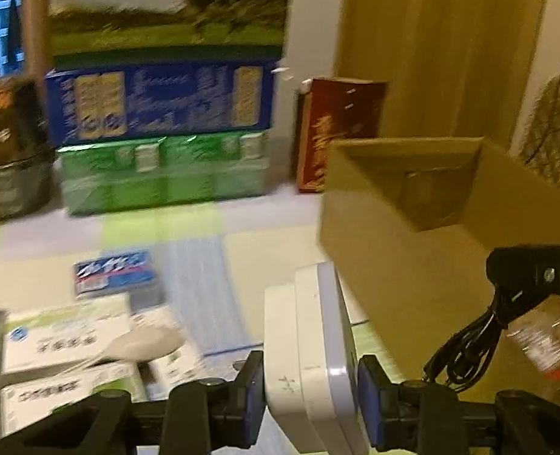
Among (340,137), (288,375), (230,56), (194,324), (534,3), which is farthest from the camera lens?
(534,3)

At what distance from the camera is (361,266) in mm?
413

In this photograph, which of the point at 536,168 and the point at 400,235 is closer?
the point at 400,235

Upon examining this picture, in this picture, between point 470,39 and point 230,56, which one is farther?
point 470,39

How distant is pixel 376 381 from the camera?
11.3cm

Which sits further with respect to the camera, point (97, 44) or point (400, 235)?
point (97, 44)

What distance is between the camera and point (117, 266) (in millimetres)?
419

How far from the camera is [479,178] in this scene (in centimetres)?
52.3

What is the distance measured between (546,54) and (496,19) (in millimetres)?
158

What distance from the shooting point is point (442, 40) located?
0.782 metres

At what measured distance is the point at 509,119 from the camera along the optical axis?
949mm

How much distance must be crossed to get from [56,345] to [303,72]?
2.363 ft

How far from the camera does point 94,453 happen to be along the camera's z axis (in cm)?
6.8

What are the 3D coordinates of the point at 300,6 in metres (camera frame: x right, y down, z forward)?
(0.035, -0.454, 0.853)

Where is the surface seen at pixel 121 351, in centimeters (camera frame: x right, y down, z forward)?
(-12.6, 9.5, 33.1)

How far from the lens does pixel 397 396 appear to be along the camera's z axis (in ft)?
0.333

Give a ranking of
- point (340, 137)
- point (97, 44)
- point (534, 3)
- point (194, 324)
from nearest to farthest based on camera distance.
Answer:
point (194, 324) < point (97, 44) < point (340, 137) < point (534, 3)

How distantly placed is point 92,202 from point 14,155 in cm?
11.8

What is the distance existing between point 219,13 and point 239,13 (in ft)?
0.073

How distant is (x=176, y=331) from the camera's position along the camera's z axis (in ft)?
1.166

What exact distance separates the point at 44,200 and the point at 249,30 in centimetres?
34.5

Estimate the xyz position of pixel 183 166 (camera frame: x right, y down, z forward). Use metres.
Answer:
(-0.118, -0.075, 0.541)

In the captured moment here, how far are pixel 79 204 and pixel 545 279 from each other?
1.692 ft
